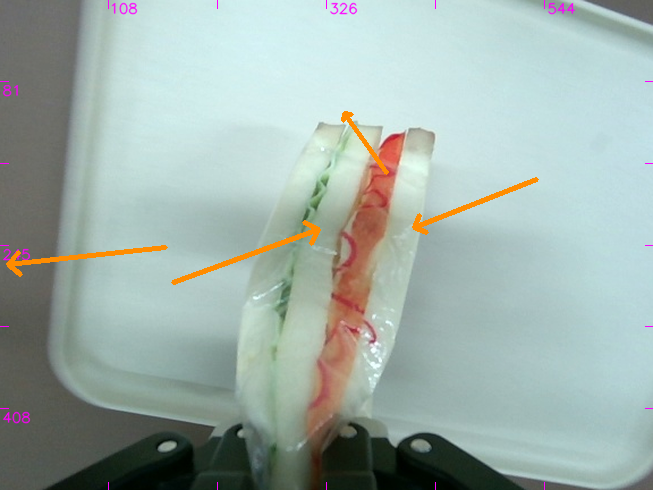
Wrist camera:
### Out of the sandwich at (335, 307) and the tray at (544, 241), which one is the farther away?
the tray

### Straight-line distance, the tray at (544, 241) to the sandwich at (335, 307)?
approximately 6.9 inches

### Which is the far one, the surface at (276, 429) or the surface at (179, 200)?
the surface at (179, 200)

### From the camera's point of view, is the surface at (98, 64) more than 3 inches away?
yep

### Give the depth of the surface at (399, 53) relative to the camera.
approximately 8.6 inches

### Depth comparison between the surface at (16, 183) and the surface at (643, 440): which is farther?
the surface at (643, 440)

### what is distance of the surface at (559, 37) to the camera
approximately 8.7 inches

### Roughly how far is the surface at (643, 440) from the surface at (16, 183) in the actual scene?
approximately 16.2 inches

